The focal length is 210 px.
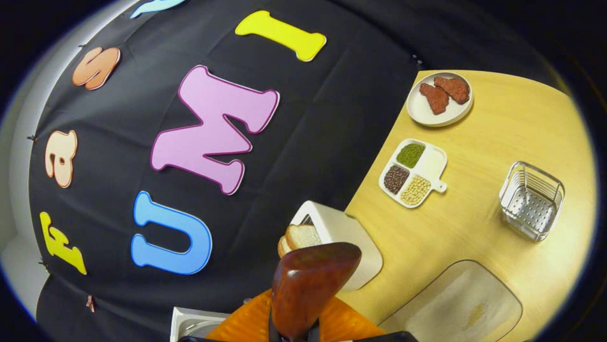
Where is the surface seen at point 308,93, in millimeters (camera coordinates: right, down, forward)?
(18, -265, 579)

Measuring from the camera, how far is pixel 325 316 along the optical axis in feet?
0.28

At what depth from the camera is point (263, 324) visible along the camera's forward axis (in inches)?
2.88

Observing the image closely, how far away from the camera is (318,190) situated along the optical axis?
649 millimetres

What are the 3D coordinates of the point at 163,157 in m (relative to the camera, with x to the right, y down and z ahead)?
(-0.392, -0.059, 0.485)

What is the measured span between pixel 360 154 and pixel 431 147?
0.919ft

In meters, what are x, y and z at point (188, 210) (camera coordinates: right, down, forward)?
(-0.343, 0.125, 0.536)

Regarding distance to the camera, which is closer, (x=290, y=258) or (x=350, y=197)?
(x=290, y=258)

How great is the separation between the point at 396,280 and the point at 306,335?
375 millimetres

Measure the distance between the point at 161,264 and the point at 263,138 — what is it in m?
0.60

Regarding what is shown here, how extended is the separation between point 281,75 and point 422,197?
0.52 meters

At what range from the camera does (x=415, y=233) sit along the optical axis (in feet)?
1.22

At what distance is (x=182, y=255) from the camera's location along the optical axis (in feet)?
1.77

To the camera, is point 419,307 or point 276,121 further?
point 276,121

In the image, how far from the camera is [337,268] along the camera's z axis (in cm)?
6.7

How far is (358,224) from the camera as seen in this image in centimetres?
50.5

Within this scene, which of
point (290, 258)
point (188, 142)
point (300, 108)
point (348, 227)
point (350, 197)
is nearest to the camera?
point (290, 258)

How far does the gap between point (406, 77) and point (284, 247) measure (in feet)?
2.69

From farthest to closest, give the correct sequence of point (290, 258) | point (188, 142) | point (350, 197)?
point (350, 197), point (188, 142), point (290, 258)

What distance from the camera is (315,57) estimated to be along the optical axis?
1.837 ft

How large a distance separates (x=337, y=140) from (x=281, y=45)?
39.2 centimetres

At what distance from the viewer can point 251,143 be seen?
1.840 feet

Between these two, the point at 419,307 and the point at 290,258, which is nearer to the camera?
the point at 290,258
